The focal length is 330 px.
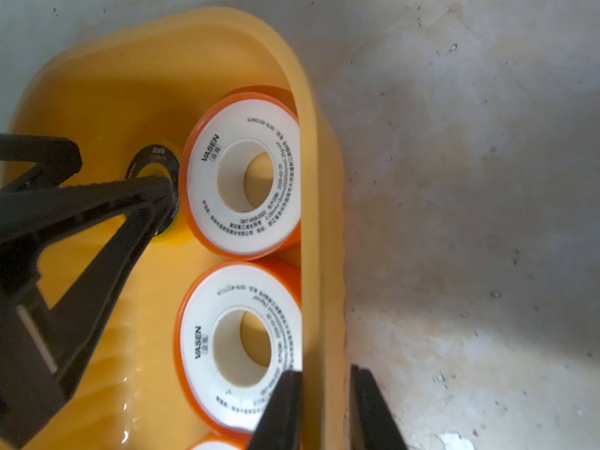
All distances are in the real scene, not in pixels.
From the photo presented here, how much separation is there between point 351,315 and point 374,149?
0.242ft

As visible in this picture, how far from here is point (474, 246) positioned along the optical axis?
13.5 centimetres

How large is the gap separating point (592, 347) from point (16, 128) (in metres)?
0.244

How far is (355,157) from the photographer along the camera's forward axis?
15.6 cm

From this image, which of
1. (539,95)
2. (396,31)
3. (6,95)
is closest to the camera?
(539,95)

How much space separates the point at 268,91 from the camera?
0.139 meters

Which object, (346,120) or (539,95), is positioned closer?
(539,95)

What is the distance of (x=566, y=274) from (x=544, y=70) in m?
0.076

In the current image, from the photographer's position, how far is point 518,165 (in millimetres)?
129

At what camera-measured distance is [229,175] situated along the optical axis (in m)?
0.147

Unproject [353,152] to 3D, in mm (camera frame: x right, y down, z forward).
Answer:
(26, -33, 157)

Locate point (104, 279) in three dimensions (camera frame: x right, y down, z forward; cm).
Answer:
(-6.9, 1.7, 12.1)

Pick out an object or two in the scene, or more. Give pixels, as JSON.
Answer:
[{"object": "storage box", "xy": [315, 158]}]

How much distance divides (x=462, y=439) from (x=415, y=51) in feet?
0.517

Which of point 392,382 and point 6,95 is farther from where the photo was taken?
point 6,95

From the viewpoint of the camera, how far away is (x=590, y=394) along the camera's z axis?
0.394ft

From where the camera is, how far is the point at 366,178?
0.154 m

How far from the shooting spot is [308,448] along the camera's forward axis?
0.085 metres
